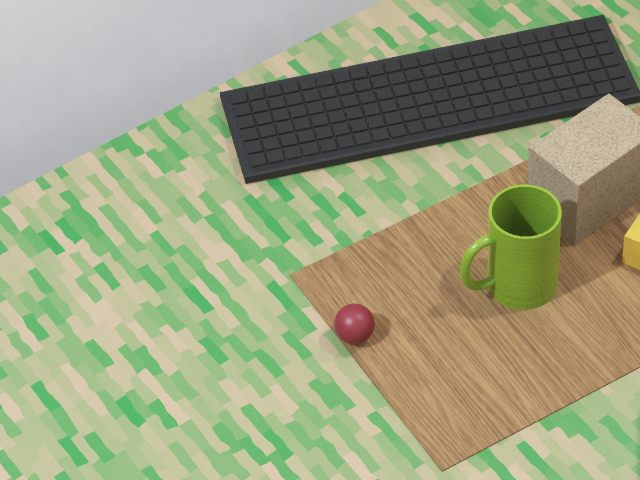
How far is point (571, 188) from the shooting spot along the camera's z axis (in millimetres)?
2182

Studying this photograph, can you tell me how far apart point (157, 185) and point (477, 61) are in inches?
14.76

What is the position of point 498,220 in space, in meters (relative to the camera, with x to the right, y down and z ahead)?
(0.175, -0.019, 2.171)

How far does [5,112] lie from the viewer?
7.866 feet

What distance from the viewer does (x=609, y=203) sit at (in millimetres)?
2233

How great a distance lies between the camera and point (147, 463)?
2090mm

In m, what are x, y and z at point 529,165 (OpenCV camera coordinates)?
(0.211, -0.075, 2.225)

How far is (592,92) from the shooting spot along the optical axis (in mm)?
2357

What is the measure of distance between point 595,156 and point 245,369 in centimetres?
40.6

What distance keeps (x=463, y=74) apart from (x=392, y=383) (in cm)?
41.2

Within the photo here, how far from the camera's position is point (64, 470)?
2.09 meters

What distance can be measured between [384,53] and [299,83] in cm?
11.0

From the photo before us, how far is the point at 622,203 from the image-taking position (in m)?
2.25

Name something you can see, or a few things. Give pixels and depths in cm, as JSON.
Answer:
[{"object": "box", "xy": [590, 166], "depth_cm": 218.4}, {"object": "mug", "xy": [519, 248], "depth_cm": 211.7}]

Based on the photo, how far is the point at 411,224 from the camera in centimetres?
226.7

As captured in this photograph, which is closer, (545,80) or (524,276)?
(524,276)

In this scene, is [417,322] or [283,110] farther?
[283,110]
